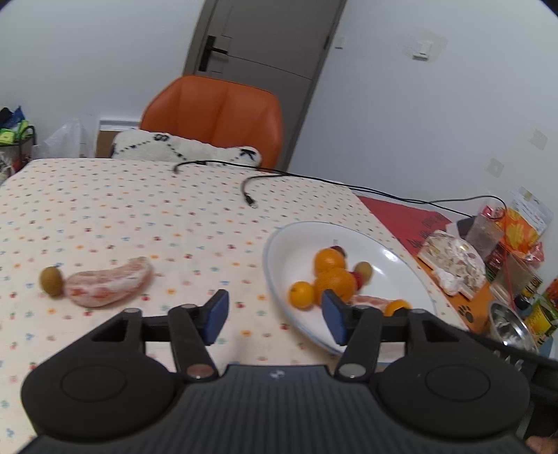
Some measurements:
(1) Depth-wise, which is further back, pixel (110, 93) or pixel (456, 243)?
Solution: pixel (110, 93)
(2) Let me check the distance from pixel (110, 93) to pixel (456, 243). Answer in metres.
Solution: 1.749 m
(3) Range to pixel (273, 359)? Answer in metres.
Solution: 0.194 m
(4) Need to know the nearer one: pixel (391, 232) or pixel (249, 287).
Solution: pixel (249, 287)
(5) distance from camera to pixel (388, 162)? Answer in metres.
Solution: 1.052 m
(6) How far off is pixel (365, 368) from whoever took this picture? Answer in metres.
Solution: 0.061 m
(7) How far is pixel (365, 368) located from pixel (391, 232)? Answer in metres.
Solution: 0.475 m
